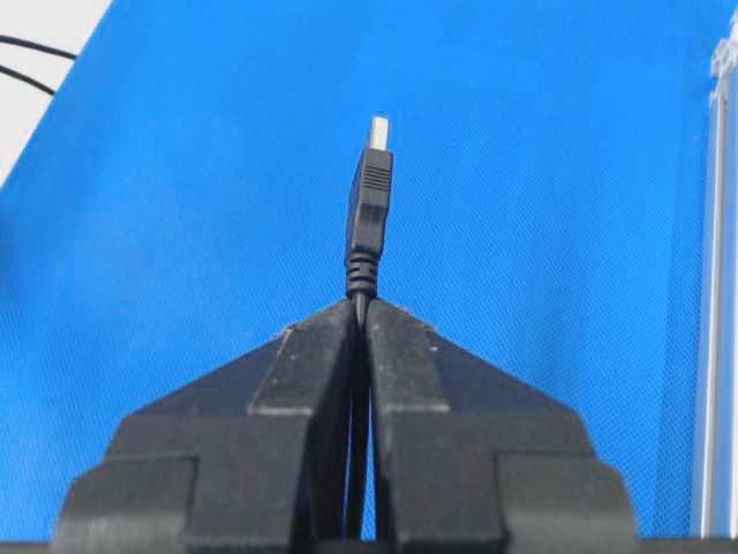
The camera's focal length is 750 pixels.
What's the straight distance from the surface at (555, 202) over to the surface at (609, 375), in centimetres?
Around 6.5cm, point to point.
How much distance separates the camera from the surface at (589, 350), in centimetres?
About 23.6cm.
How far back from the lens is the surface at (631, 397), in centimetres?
22.9cm or so.
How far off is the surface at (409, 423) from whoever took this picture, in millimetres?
Somewhere near 77mm.
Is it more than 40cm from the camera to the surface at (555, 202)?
No
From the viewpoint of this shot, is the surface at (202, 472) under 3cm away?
No
